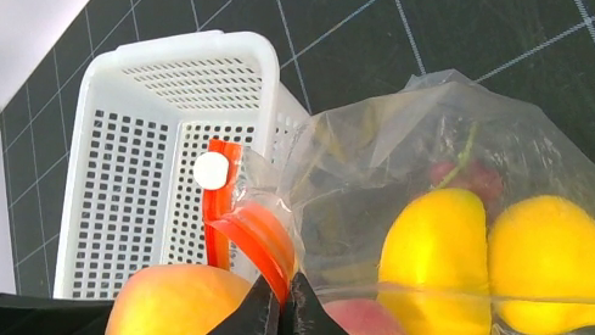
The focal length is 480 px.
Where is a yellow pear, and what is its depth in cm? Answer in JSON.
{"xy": [550, 253], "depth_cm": 23.9}
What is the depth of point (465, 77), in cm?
33.6
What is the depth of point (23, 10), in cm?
70.2
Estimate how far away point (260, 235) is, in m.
0.126
